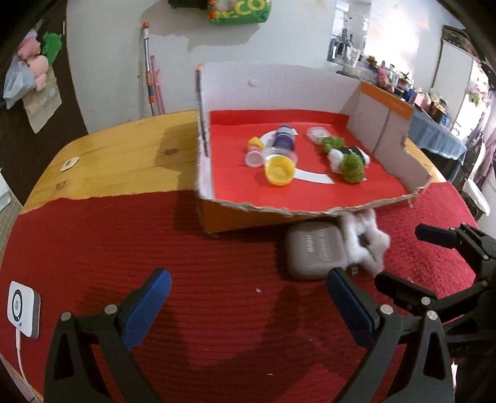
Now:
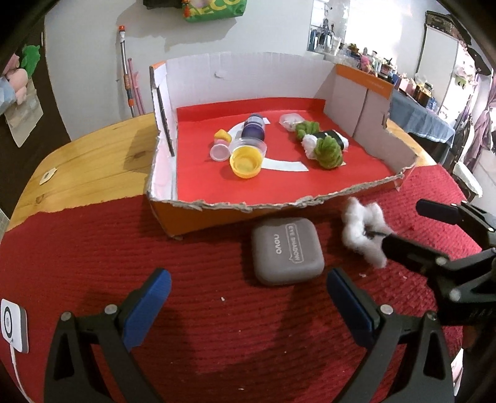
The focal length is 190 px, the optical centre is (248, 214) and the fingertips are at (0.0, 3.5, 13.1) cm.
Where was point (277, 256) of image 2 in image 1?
[309, 254]
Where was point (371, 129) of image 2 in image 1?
[391, 147]
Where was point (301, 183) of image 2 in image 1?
[328, 194]
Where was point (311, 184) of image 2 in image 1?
[336, 196]
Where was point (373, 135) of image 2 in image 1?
[392, 154]
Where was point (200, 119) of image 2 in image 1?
[232, 124]
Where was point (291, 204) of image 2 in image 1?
[324, 213]
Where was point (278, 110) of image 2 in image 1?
[306, 123]
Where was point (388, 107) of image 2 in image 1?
[408, 128]
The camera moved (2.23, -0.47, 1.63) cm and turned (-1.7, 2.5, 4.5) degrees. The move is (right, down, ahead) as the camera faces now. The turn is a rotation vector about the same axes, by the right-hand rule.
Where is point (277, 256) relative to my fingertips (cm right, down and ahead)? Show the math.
In image 1: (309, 254)
Lens distortion: too large to triangulate
Depth ≈ 11.9 cm
Right of the camera = (x − centre x) × depth ÷ focal length = (277 − 248) × 11.9 ÷ 190 = 1.8 cm
Down from the camera = (y − centre y) × depth ÷ focal length = (256 − 214) × 11.9 ÷ 190 = 2.6 cm
From the fingertips = (right, down, depth) − fingertips = (1.8, 2.6, 11.9) − (0.0, 3.5, 13.1) = (1.8, -0.9, -1.2) cm
Would the fingertips close on that exact spot? maybe
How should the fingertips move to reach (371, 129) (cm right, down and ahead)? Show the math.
In image 1: (391, 147)
Lens distortion: too large to triangulate
Depth ≈ 21.4 cm
Right of the camera ≈ 18.0 cm
Down from the camera ≈ -12.5 cm
From the fingertips = (right, down, depth) − fingertips = (18.0, -12.5, 21.4) − (0.0, 3.5, 13.1) = (18.0, -16.0, 8.3) cm
Would the fingertips close on that exact spot? no
